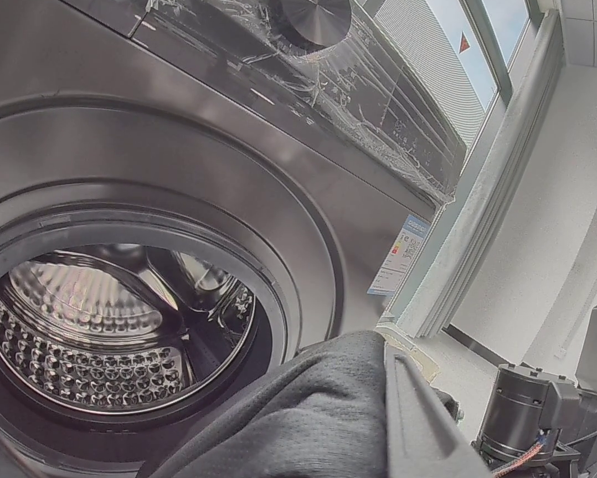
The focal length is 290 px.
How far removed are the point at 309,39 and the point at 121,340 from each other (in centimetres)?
58.8

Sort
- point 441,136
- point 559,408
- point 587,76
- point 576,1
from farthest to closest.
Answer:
point 587,76 → point 576,1 → point 441,136 → point 559,408

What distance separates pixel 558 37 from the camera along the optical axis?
53.04 inches

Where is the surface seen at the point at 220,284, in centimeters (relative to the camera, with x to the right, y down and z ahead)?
(-16.9, 9.9, 62.9)

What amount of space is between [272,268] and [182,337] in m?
0.44

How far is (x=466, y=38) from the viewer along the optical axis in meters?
1.19

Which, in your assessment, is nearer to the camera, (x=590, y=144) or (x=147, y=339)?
(x=147, y=339)

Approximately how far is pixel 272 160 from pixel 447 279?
1.82 meters

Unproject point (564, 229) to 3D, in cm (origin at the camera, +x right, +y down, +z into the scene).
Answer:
(198.5, -1.4, 158.2)

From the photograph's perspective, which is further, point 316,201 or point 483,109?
point 483,109

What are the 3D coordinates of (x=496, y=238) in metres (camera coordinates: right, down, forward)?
(1.590, 0.034, 1.973)

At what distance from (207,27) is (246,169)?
0.10 metres

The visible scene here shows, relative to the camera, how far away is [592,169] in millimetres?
1434

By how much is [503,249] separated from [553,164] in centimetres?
84.7

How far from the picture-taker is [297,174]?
0.23m

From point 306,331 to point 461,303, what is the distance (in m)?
2.25

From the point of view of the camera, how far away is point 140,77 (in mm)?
144

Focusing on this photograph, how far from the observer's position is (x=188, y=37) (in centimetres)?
14.2

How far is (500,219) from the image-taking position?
74.17 inches

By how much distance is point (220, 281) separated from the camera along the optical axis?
625mm

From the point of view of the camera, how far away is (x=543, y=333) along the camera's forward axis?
168.3 cm

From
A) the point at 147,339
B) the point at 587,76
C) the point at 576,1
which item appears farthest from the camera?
the point at 587,76
